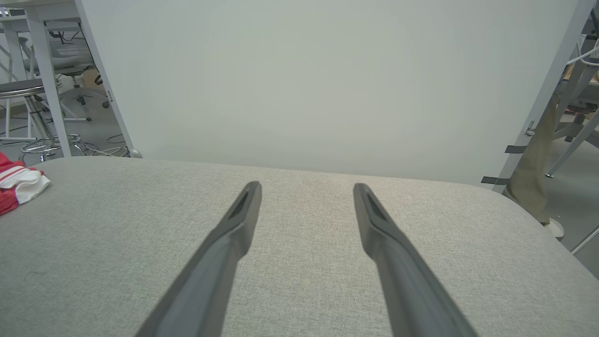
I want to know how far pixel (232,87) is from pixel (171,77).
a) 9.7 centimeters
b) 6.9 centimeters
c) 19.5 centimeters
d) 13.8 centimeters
c
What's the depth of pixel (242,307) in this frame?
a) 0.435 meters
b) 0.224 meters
b
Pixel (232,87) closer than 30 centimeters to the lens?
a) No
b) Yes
a
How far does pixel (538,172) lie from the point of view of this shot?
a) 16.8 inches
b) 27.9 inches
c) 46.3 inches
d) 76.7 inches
b
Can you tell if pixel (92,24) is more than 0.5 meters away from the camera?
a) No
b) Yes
b
